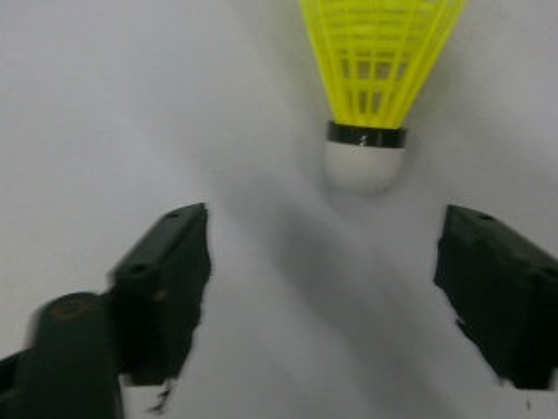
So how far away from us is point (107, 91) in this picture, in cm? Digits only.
14.3
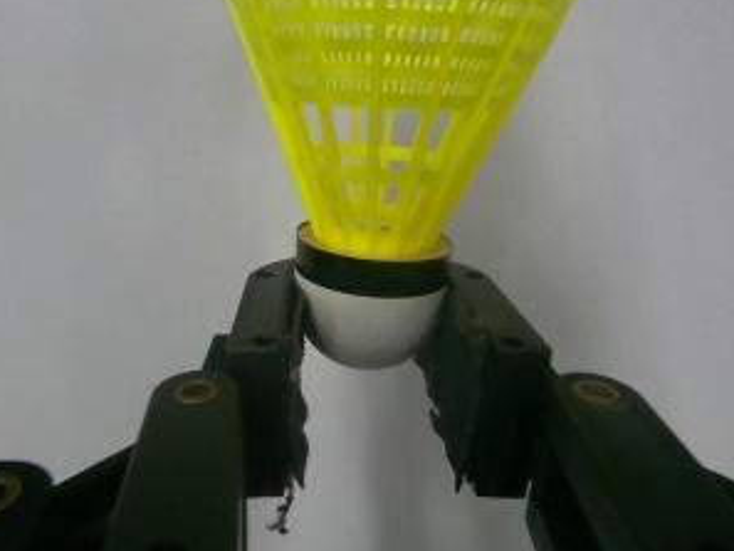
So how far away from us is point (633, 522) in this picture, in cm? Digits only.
5.1
